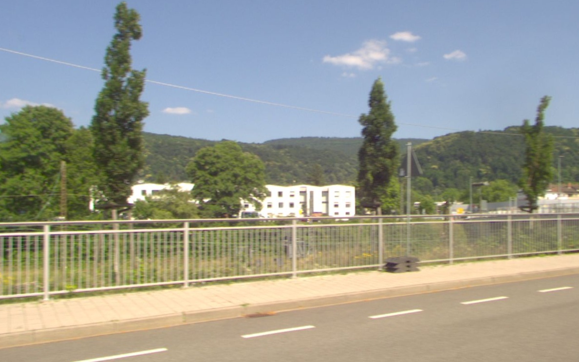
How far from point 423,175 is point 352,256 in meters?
3.21

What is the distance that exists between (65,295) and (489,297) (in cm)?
782

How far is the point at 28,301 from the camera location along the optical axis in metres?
8.56

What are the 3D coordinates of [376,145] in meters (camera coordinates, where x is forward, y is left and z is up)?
(13.94, -2.54, 0.97)

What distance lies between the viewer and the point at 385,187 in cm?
1369

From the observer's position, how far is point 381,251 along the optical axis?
11.7m

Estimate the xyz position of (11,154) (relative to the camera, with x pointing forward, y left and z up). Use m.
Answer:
(74.90, 42.89, 3.93)

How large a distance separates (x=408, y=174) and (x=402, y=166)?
33cm

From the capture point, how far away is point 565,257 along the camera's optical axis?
14.8 m

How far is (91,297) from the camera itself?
8.44 m

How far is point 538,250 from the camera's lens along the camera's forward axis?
581 inches

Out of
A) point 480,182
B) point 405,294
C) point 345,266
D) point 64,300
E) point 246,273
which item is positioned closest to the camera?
point 64,300

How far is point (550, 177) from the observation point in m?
16.9

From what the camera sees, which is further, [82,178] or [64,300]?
[82,178]

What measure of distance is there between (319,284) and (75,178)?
7942 centimetres

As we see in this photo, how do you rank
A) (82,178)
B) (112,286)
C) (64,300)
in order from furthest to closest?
(82,178) → (112,286) → (64,300)

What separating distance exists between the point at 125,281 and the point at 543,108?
15.5 metres

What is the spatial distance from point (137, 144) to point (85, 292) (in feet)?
10.7

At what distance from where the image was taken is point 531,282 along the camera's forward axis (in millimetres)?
10550

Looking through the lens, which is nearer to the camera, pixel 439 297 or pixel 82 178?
pixel 439 297

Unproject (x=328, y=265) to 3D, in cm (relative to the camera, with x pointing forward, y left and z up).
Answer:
(1308, -108, -223)

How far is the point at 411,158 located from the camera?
11607mm
